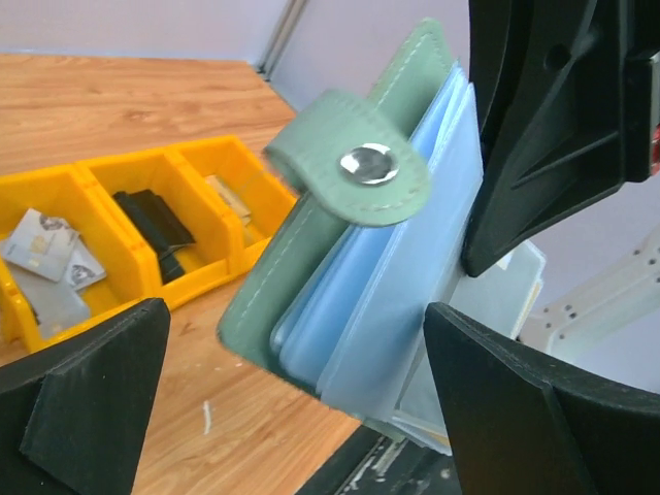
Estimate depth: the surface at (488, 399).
approx. 10.1 centimetres

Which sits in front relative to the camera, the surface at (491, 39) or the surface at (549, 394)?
the surface at (549, 394)

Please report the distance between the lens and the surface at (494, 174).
approx. 16.7 centimetres

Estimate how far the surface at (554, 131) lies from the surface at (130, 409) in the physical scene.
approx. 17.7 centimetres

